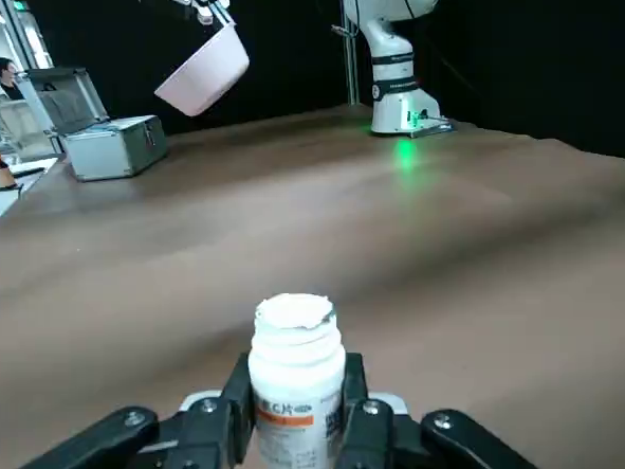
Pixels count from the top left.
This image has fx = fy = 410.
depth of the spot at x=241, y=129
(A) 83.2cm
(B) 154.1cm
B
So how far away from us is the spot at x=370, y=457 in this picture?
(A) 28.2cm
(B) 8.1cm
(C) 18.6cm
(D) 12.2cm
B
how about the spot at x=127, y=219, is it farther than 100cm from the camera
(A) Yes
(B) No
B
